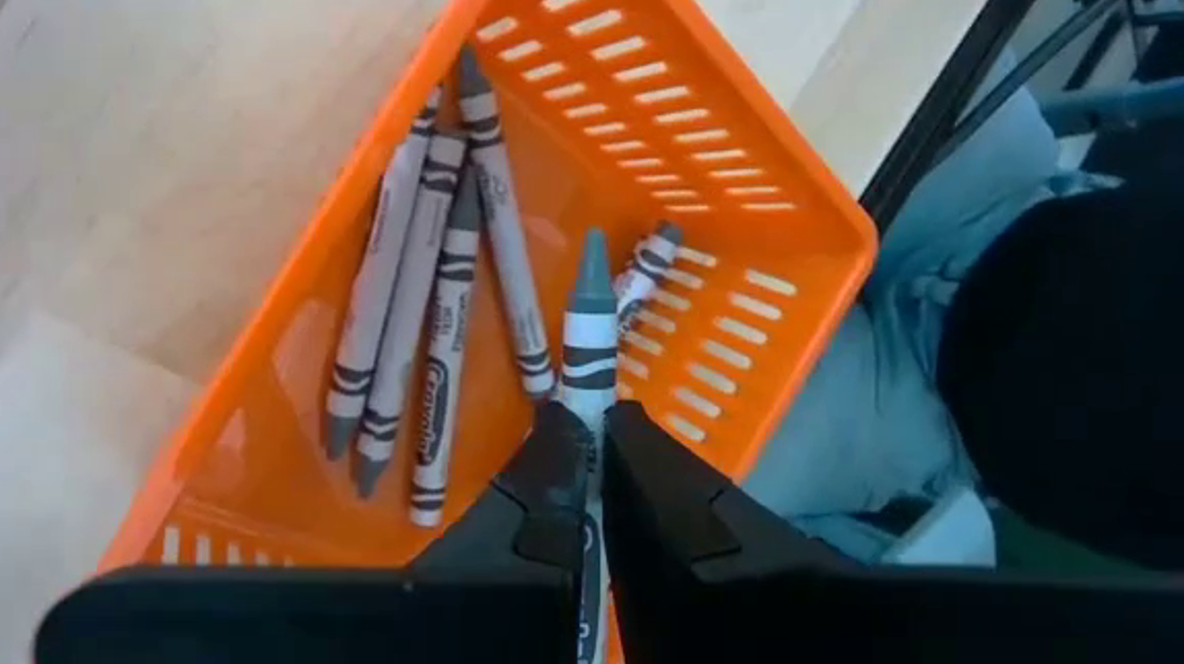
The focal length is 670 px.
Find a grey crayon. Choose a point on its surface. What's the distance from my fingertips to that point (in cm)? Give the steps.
Where the fingertips would meet: at (592, 438), depth ≈ 11.0 cm
Grey crayon: at (382, 417), depth ≈ 16.3 cm
Ahead = object depth - fingertip depth = 16.3 - 11.0 = 5.3 cm
Right of the fingertips ≈ -4.6 cm
Down from the fingertips ≈ 0.4 cm
Distance = √(ahead² + right² + down²) = √(5.3² + (-4.6)² + 0.4²) = 7.0 cm
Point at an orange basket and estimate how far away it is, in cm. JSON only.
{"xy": [652, 133], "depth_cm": 15.0}
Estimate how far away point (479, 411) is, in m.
0.18
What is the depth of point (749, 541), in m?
0.06
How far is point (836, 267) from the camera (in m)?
0.15
